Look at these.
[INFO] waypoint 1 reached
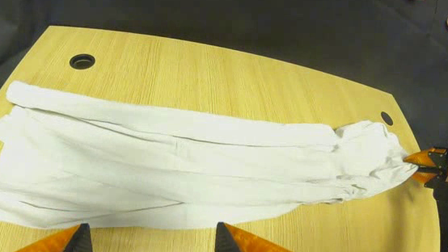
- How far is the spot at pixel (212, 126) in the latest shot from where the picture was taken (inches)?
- 17.3 in
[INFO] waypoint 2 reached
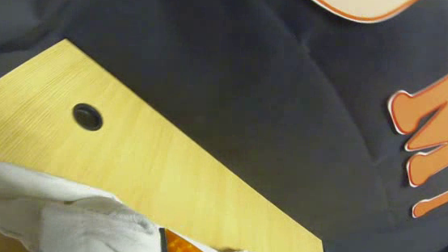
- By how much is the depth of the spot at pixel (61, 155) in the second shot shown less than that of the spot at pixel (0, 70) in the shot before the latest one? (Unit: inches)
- 5.2 in
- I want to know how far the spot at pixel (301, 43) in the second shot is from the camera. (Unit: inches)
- 15.7 in
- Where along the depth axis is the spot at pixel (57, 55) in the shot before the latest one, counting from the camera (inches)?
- 18.5 in
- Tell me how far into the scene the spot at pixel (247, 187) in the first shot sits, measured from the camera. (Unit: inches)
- 15.7 in
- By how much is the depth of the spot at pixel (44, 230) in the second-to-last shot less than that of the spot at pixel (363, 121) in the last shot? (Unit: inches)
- 8.9 in
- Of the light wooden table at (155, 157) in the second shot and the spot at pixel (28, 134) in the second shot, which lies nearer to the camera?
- the spot at pixel (28, 134) in the second shot
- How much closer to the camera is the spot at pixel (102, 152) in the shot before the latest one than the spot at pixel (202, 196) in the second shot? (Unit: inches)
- 5.7 in
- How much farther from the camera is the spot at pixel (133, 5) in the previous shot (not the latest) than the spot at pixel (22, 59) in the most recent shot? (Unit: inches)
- 5.2 in
